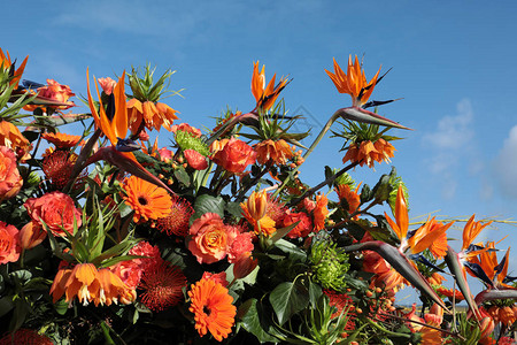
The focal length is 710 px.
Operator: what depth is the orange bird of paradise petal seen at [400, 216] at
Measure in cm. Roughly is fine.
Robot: Approximately 111 cm.
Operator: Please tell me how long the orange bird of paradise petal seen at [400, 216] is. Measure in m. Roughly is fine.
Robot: Roughly 0.09 m.
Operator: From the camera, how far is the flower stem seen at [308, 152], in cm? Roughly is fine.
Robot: Estimated at 124 cm.
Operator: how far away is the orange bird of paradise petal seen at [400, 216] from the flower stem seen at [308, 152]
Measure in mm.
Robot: Around 212 mm.
